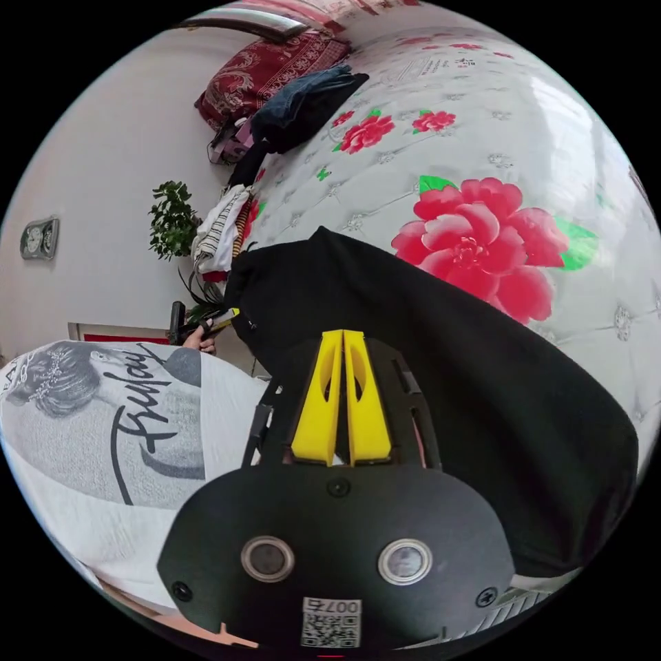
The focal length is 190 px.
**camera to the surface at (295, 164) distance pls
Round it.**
50 cm

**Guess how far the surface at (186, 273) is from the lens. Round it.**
121 cm

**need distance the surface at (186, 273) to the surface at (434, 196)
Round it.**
162 cm

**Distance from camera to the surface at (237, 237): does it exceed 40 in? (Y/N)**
N

